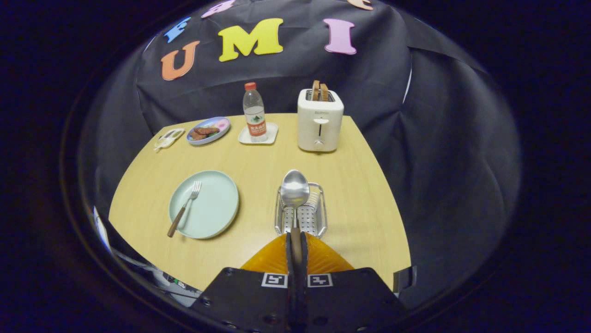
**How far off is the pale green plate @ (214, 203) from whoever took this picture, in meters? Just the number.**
0.308

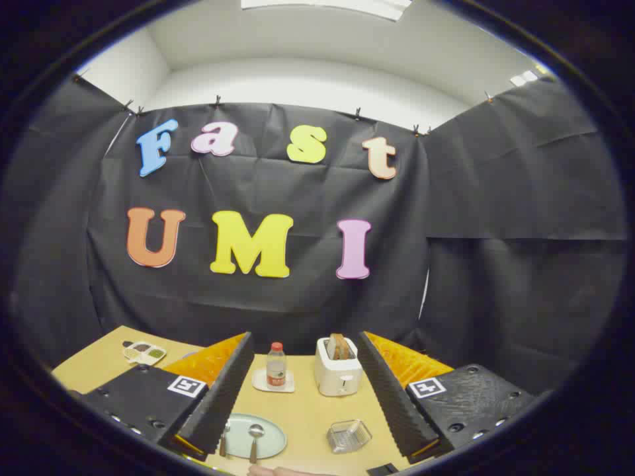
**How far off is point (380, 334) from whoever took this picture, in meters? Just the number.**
0.931

